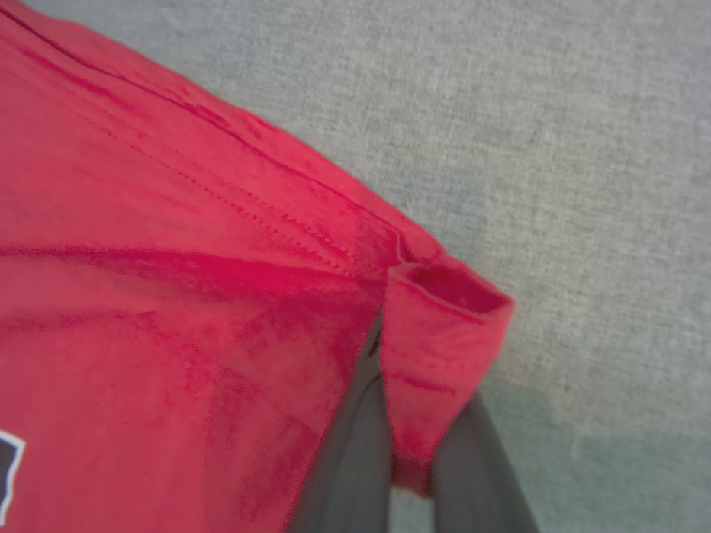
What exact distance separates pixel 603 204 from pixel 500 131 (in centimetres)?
3.4

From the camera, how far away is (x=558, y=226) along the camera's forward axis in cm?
9.5

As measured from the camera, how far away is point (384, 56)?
111 mm

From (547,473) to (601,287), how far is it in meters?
0.053

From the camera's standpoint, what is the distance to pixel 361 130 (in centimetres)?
11.3

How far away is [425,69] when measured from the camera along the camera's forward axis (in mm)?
107

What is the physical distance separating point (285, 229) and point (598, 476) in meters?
0.112

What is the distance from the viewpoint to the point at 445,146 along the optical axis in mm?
106

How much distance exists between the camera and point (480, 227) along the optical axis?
0.102m

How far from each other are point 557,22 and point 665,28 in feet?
0.097

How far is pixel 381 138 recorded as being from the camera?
0.112 meters

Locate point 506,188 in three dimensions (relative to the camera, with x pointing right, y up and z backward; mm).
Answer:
(42, 22, -100)

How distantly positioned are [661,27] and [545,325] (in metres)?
0.089

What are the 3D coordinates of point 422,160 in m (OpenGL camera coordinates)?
(0.020, 0.031, -0.108)

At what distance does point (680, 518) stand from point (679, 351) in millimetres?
48

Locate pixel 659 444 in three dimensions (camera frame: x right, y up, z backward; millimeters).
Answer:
(82, -48, -91)

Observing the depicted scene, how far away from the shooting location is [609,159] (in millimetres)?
92

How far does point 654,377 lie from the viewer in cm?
9.0
